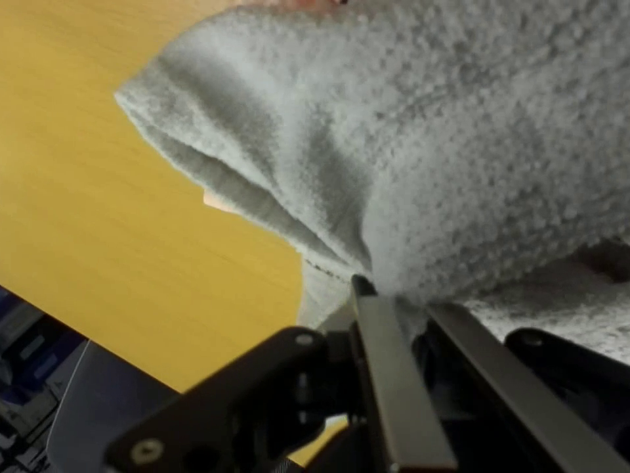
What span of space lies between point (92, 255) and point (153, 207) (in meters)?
0.174

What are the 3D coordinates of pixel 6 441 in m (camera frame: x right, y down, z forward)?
(-2.415, 1.600, 3.673)

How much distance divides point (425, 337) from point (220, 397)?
0.227 feet

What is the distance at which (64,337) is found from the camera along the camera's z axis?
11.242 feet

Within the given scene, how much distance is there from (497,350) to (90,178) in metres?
0.410

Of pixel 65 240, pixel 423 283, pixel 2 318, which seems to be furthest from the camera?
pixel 2 318

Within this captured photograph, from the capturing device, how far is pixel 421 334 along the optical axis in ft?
0.475

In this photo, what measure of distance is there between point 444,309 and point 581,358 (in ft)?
0.123

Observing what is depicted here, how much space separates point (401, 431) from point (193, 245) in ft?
1.183

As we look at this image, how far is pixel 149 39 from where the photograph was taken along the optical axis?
0.284 m

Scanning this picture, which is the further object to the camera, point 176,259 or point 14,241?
point 14,241

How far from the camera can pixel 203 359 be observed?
0.560 meters

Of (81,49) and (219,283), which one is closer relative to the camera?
(81,49)

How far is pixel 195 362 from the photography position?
1.904 feet

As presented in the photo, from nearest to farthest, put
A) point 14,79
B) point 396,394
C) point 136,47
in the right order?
point 396,394 < point 136,47 < point 14,79

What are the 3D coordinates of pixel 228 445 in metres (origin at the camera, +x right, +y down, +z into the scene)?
(-0.016, 0.037, 0.086)

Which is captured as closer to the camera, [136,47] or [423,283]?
[423,283]

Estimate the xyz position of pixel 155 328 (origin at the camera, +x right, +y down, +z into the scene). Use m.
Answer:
(-0.193, 0.111, 0.575)

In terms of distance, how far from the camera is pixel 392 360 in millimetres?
104

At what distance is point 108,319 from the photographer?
2.098 feet

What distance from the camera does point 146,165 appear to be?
375 mm

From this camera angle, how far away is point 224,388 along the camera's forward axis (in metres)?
0.098

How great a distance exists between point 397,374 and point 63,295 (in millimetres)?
682
